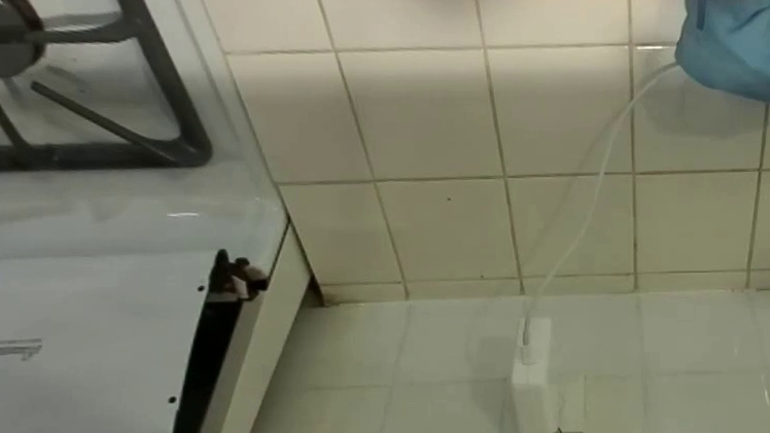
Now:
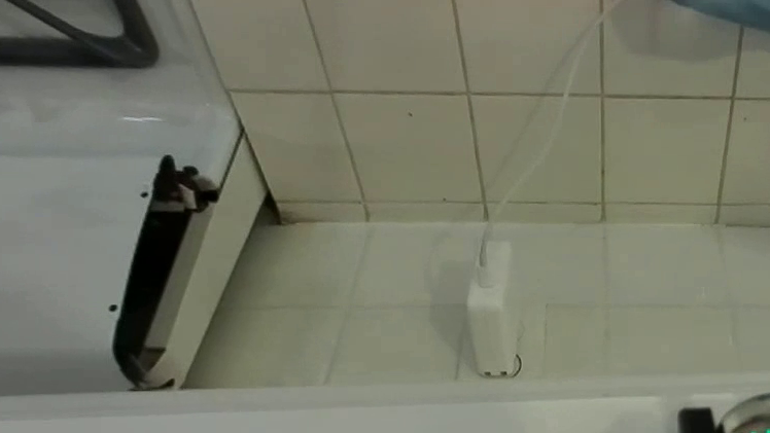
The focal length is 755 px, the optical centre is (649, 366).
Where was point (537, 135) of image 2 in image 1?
[571, 212]
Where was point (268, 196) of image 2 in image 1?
[312, 280]
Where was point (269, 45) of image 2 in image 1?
[316, 141]
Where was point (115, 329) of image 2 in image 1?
[175, 420]
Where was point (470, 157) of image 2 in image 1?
[507, 236]
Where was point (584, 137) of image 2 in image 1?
[616, 212]
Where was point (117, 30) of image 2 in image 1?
[174, 133]
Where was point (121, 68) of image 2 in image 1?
[177, 168]
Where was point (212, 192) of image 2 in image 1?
[262, 281]
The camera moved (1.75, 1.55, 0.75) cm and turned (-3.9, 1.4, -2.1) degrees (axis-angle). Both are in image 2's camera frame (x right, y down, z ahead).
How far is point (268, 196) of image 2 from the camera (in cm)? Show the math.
In image 1: (312, 280)
Lens distortion: small
Without the rotation = (312, 280) rotated by (3.9, -1.4, 2.1) degrees = (290, 213)
Shift in x = 290 - 268 = 22 px
Pixels from centre = 290 - 649 = -359 px
Depth = (focal length · move right - pixels from centre · move ahead) / shift = (755 · 1.75 - (-359) · 0.75) / 22 = (1321.25 - (-269.25)) / 22 = 1590.5 / 22 = 72.3 cm
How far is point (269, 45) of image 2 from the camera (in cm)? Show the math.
In image 1: (316, 141)
Lens distortion: small
Without the rotation = (316, 141) rotated by (3.9, -1.4, 2.1) degrees = (295, 68)
Shift in x = 295 - 269 = 26 px
Pixels from centre = 295 - 649 = -354 px
Depth = (focal length · move right - pixels from centre · move ahead) / shift = (755 · 1.75 - (-354) · 0.75) / 26 = (1321.25 - (-265.5)) / 26 = 1586.75 / 26 = 61.0 cm
